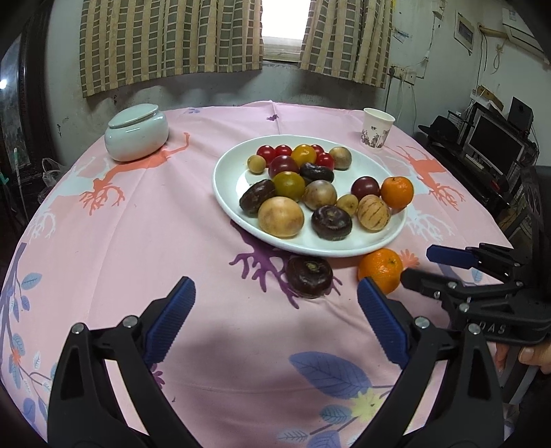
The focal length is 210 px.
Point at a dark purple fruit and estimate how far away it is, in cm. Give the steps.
Location: (309, 274)
Endpoints: (286, 277), (333, 277)
Apparent size = 333 - 286 = 47 px
True size: about 4.0 cm
Depth = focal length * true size / apparent size = 210 * 4.0 / 47 = 17.9 cm
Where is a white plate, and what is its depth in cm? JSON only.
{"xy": [232, 179], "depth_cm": 27.3}
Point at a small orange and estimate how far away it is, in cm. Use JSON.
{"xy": [396, 190], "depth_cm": 22.1}
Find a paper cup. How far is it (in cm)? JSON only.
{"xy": [377, 122], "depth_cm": 36.3}
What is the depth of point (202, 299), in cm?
16.9
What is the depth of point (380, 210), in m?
0.211
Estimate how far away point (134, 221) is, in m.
0.219
